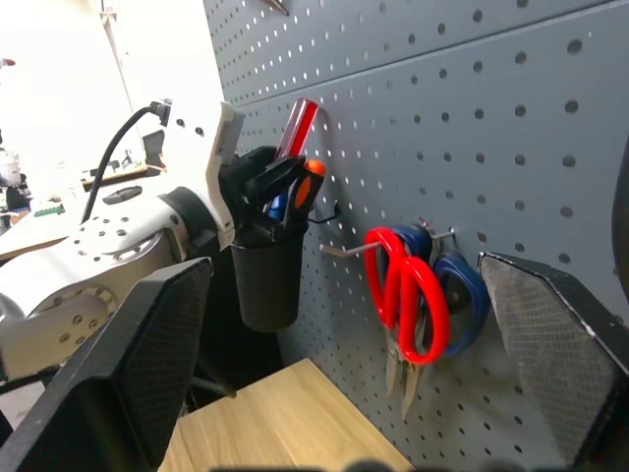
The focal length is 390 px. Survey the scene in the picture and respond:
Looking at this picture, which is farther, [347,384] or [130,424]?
[347,384]

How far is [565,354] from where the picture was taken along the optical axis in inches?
2.86

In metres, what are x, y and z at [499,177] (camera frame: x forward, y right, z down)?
(0.209, 0.103, -0.032)

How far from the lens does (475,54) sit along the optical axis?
7.89 inches

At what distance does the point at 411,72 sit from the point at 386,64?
0.083 ft

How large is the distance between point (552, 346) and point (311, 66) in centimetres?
32.5

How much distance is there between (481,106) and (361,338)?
0.28 meters

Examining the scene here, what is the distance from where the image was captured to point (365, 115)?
0.30m

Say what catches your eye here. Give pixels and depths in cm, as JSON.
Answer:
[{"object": "orange-handled screwdriver", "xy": [312, 181], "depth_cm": 33.8}, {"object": "black cup", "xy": [267, 280], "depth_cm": 36.7}]

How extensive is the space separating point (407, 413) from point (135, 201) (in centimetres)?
31.0

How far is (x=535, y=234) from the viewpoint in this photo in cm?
20.1

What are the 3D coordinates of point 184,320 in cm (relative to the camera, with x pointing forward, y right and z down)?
(8.6, -2.8, 1.9)

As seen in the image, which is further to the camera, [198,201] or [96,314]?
[198,201]

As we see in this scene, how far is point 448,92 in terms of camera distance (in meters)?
0.22

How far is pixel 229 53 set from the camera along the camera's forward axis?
51.7cm

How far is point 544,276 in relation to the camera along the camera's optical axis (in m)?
0.08

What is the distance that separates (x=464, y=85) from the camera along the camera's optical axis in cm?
21.1

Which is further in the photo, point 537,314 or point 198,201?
point 198,201
